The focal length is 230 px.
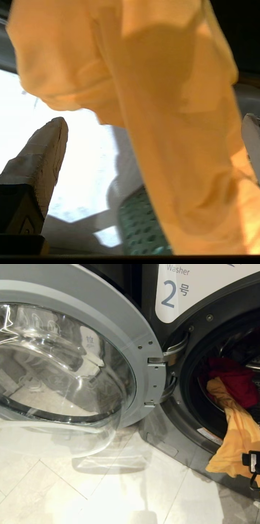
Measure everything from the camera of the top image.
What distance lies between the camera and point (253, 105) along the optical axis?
218 millimetres

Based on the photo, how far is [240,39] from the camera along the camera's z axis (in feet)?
0.56

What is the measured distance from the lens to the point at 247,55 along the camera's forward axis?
0.17 metres

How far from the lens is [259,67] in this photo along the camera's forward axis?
0.17 m
